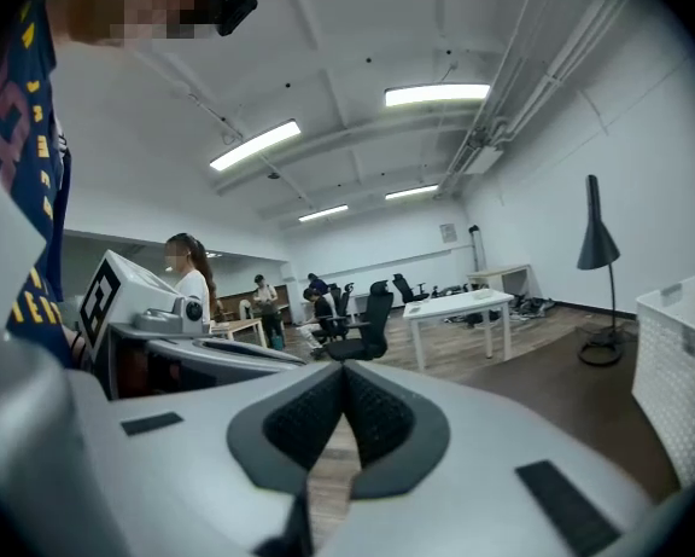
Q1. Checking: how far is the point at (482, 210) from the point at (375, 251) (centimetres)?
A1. I get 307.9cm.

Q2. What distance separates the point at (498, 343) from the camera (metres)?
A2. It's about 1.846m away.

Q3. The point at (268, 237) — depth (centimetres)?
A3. 471.8cm.

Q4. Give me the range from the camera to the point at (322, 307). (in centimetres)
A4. Somewhere near 278.1cm.

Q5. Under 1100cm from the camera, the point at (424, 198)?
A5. Yep.

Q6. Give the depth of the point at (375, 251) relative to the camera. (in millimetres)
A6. The point at (375, 251) sits about 5190mm away.

